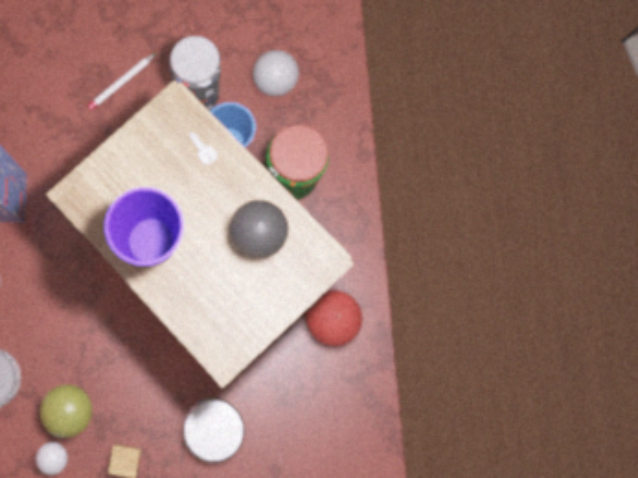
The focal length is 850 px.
[request] Guess how far the jar at (296, 160) is from the lens.
[A] 390 millimetres
[B] 664 millimetres
[C] 1131 millimetres
[D] 1928 millimetres
[reply] [C] 1131 millimetres
[request] Tell me whether pixel (205, 144) is closer to the camera than pixel (328, 339).
[A] Yes
[B] No
[reply] [A] Yes
[request] Work out how far pixel (13, 394) is from the camera's viewpoint.
[A] 498 millimetres
[B] 328 millimetres
[C] 1147 millimetres
[D] 755 millimetres
[reply] [C] 1147 millimetres
[request] Pixel (258, 285) or pixel (190, 416): which one is nearer the camera?
[A] pixel (190, 416)
[B] pixel (258, 285)
[reply] [B] pixel (258, 285)
[request] What depth would a depth sensor at the camera report for pixel (409, 324)?
[A] 690 millimetres
[B] 396 millimetres
[C] 2089 millimetres
[D] 1200 millimetres
[reply] [C] 2089 millimetres
